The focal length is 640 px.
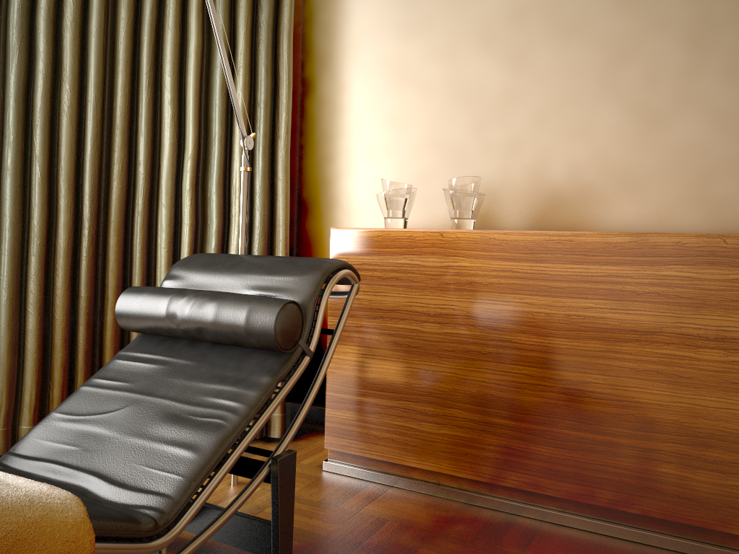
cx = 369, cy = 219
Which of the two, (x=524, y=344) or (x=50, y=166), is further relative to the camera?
(x=50, y=166)

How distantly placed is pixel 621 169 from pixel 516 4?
0.78m

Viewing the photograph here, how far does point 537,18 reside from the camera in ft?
8.12

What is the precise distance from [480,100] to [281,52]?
889 millimetres

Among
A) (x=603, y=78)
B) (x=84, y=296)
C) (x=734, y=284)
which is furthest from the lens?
(x=84, y=296)

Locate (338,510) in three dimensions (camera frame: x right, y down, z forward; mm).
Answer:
(-99, 917, 2009)

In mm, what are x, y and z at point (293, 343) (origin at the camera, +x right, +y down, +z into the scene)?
(-190, 310, 1591)

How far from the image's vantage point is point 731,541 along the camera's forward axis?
175cm

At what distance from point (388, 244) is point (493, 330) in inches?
18.4

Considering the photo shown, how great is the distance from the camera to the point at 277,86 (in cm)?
277

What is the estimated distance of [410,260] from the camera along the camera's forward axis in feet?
7.23

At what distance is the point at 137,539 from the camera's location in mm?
1185

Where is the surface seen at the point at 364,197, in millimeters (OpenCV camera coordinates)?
(-21, -98, 2803)

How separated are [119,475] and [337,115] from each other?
188cm

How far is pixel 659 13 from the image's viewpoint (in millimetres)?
2269

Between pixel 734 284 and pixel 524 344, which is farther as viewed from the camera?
pixel 524 344

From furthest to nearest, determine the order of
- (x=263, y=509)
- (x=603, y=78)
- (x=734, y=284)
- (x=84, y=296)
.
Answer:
(x=84, y=296) → (x=603, y=78) → (x=263, y=509) → (x=734, y=284)

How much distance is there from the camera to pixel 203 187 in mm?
2702

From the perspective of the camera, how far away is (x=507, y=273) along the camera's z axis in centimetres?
204

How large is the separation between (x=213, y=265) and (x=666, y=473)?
56.4 inches

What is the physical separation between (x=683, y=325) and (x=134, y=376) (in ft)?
4.95

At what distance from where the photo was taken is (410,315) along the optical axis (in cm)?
220

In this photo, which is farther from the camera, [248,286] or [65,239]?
[65,239]
